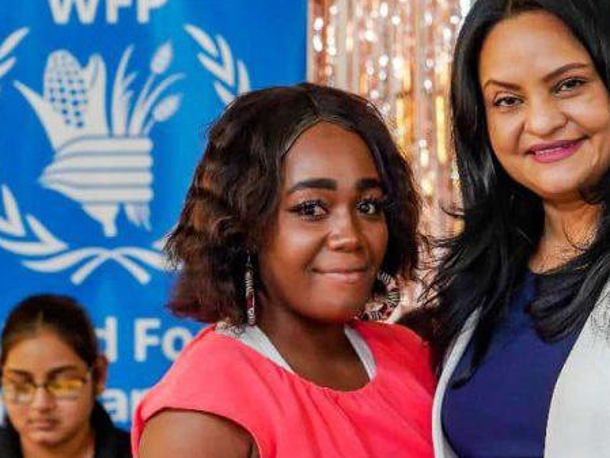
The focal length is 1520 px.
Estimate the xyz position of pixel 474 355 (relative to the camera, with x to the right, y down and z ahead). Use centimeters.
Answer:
(22, 16, 197)

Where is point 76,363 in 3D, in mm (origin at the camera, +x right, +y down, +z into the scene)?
(-525, 311, 3527)

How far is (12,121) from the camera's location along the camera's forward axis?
4.14 meters

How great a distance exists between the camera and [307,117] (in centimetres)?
195

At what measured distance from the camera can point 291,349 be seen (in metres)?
1.98

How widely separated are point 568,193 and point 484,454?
0.35 metres

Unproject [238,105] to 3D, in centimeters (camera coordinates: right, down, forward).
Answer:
(-9, -16, 200)

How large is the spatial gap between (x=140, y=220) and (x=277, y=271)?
2.17 m

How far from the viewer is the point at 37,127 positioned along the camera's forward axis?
4.12 m

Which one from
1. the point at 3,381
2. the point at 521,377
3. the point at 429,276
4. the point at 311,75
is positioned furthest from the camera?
the point at 311,75

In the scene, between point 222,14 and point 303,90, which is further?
point 222,14

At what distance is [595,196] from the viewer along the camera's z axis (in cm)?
193

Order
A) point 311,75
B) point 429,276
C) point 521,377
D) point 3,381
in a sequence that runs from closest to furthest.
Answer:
point 521,377 → point 429,276 → point 3,381 → point 311,75

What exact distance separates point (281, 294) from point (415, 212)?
0.79 ft

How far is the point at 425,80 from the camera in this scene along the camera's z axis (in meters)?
4.55

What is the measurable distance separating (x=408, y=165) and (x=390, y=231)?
0.10 meters

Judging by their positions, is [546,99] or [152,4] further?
[152,4]

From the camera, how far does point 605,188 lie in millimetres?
1917

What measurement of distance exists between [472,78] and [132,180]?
85.6 inches

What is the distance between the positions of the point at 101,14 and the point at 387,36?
2.92 feet

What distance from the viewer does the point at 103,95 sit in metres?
4.11

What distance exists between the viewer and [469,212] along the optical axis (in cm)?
214

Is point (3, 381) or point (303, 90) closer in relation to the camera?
point (303, 90)
